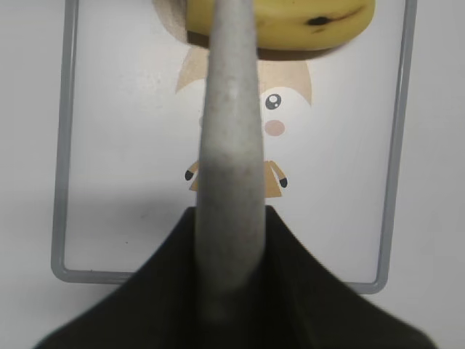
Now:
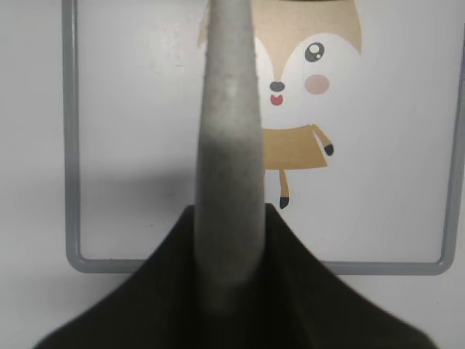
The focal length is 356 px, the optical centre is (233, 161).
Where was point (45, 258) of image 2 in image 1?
[31, 268]
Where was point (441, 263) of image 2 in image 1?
[376, 283]
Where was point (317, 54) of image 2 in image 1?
[275, 104]
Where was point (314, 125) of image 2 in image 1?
[271, 161]
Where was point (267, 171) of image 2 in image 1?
hidden
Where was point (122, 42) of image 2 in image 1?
[112, 85]
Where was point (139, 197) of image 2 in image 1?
[118, 217]
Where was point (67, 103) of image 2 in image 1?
[61, 134]
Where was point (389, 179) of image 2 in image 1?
[333, 209]
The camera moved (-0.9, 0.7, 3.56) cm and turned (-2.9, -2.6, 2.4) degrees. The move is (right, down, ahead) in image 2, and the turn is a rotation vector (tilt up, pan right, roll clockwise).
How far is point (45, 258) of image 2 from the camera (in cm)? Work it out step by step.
Same point in image 1: (31, 268)
Lens distortion: small
With the camera's turn undone = (31, 268) rotated by (2.9, 2.6, -2.4) degrees = (59, 254)
Parallax in x = 59 − 45 = 14 px
Pixels from centre = 59 − 233 = -174 px
Depth = (focal length × move right − pixels from centre × move ahead) / parallax = (356 × (-0.9) − (-174) × 3.56) / 14 = (-320.4 − (-619.44)) / 14 = 299.04 / 14 = 21.4 cm
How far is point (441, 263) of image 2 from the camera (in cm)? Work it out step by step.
Same point in image 1: (376, 283)
Lens distortion: small
With the camera's turn undone = (376, 283) rotated by (2.9, 2.6, -2.4) degrees = (397, 259)
Parallax in x = 397 − 441 = -44 px
Pixels from centre = 397 − 233 = 164 px
Depth = (focal length × move right − pixels from centre × move ahead) / parallax = (356 × (-0.9) − 164 × 3.56) / (-44) = (-320.4 − 583.84) / (-44) = -904.24 / (-44) = 20.6 cm
